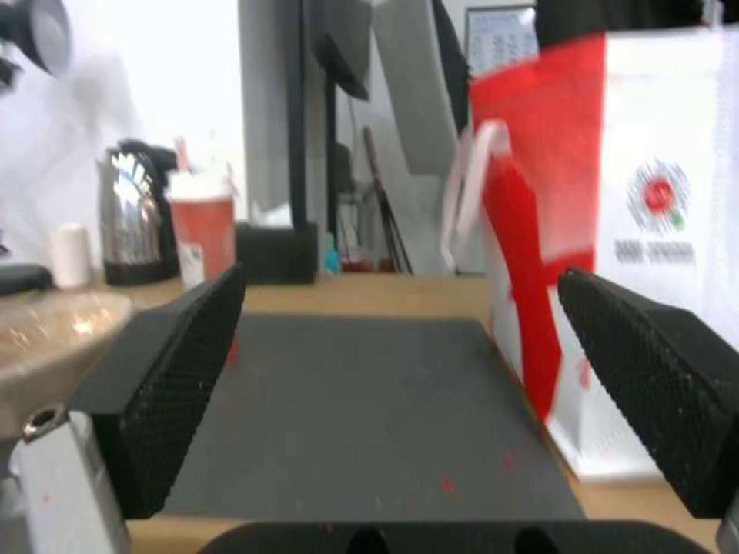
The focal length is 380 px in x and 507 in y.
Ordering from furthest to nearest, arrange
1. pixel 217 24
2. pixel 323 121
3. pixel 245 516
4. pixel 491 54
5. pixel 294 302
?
pixel 491 54 → pixel 323 121 → pixel 217 24 → pixel 294 302 → pixel 245 516

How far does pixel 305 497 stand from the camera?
1.039 ft

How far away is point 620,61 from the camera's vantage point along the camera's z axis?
304 mm

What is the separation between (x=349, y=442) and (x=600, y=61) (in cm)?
34.2

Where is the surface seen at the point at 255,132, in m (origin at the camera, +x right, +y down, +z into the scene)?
(-0.294, -0.275, 0.950)

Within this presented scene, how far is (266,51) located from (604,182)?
0.904m

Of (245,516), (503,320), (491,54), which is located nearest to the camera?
(245,516)

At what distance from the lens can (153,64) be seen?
869mm

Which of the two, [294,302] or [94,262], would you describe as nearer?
[294,302]

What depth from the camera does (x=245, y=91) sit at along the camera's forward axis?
0.893 metres

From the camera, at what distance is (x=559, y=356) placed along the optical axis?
1.150 ft

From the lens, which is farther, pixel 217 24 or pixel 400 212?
pixel 400 212

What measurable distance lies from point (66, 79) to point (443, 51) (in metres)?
1.352

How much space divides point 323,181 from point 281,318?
0.922 meters

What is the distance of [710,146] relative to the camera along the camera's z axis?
301mm

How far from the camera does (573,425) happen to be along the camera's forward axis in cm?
34.2

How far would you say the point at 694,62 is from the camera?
11.75 inches

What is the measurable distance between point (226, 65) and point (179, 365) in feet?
3.004

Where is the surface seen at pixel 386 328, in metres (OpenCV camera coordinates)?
(0.025, 0.067, 0.636)

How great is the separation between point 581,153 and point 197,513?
1.288 ft

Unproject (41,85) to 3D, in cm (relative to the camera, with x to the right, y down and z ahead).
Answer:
(-79.4, -34.5, 89.1)

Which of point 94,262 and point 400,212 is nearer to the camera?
point 94,262

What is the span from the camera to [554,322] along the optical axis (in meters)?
0.350
